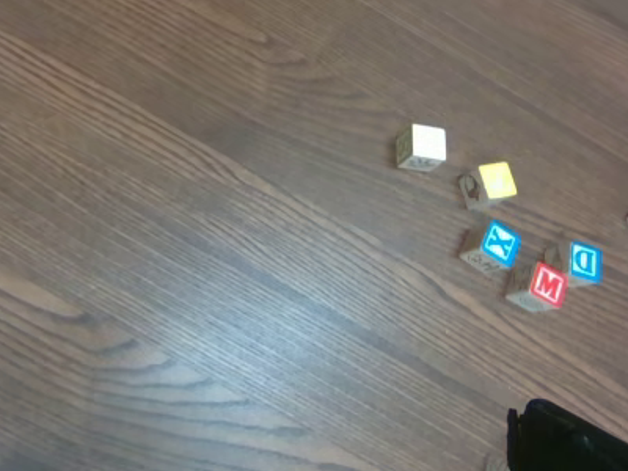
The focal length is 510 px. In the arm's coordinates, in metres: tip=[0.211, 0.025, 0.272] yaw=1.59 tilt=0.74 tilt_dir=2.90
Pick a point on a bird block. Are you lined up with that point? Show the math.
Bird block: pixel (421, 145)
Where the gripper would land if it went straight down: (153, 388)
Error right in the image ≈ 0.207 m
Error up in the image ≈ 0.195 m
Image right, in the arm's axes = (cos(yaw), sin(yaw)) = (cos(1.59), sin(1.59)) = (-0.019, 1.000)
Image up, in the arm's axes = (-sin(yaw), cos(yaw)) = (-1.000, -0.019)
Move = error right * image right + error up * image up = 0.207 * (-0.019, 1.000) + 0.195 * (-1.000, -0.019) = (-0.199, 0.203) m
New position = tip + move = (0.211, 0.025) + (-0.199, 0.203) = (0.012, 0.228) m
Length of the move = sqrt((-0.199)^2 + 0.203^2) = 0.284 m
Lined up (within 0.02 m)? 0.284 >= 0.02, so no
